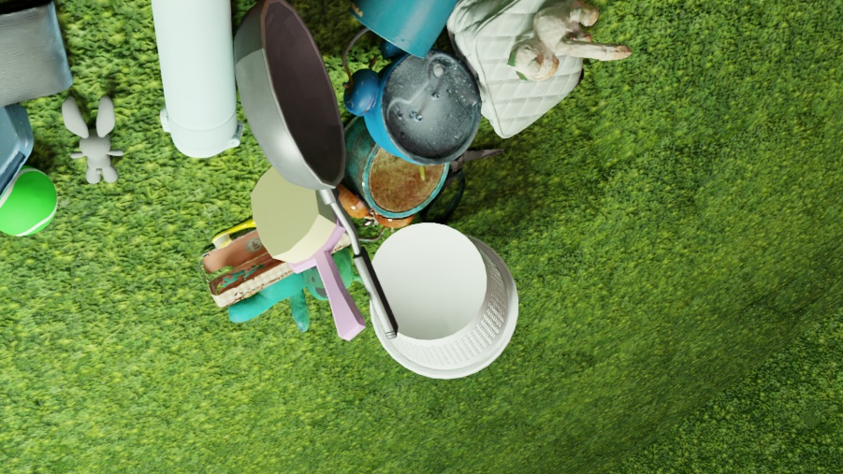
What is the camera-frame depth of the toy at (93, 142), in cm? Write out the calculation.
Edges: (73, 97), (91, 184)
True span across the line of sight ≈ 8.3 cm
Apparent span = √((91 - 73)² + (184 - 97)²) = 89 px
Focal length ≈ 860 px
Depth = focal length × true span / apparent span = 860 × 8.3 / 89 = 80.2 cm
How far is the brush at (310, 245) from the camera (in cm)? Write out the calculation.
Edges: (250, 193), (364, 327)
True span across the line of sight ≈ 18.2 cm
Apparent span = √((364 - 250)² + (327 - 193)²) = 176 px
Depth = focal length × true span / apparent span = 860 × 18.2 / 176 = 88.9 cm
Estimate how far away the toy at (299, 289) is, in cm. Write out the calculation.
Edges: (233, 322), (353, 262)
True span across the line of sight ≈ 16.7 cm
Apparent span = √((353 - 233)² + (322 - 262)²) = 134 px
Depth = focal length × true span / apparent span = 860 × 16.7 / 134 = 107.2 cm
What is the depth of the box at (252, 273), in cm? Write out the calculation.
Edges: (214, 301), (289, 263)
True span across the line of sight ≈ 9.8 cm
Apparent span = √((289 - 214)² + (301 - 263)²) = 84 px
Depth = focal length × true span / apparent span = 860 × 9.8 / 84 = 100.3 cm
